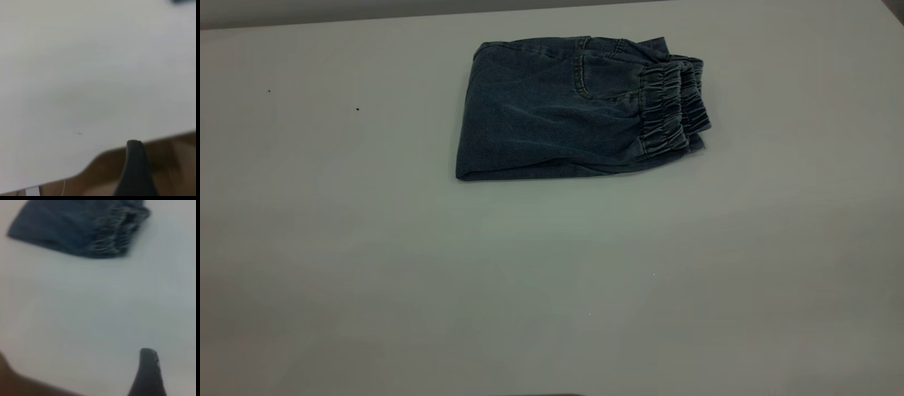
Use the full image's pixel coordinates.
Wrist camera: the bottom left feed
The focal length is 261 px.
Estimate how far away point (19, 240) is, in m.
0.560
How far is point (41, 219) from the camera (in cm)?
55.9
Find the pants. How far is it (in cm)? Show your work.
Position in the image: (80, 223)
Opposite edges: (11, 224), (142, 224)
Size in the image = 142 − 11 = 131 px
Actual size ≈ 27.8 cm
Distance = focal length × actual size ÷ size in the image = 261 × 27.8 ÷ 131 = 55.4 cm
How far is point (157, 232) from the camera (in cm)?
57.7
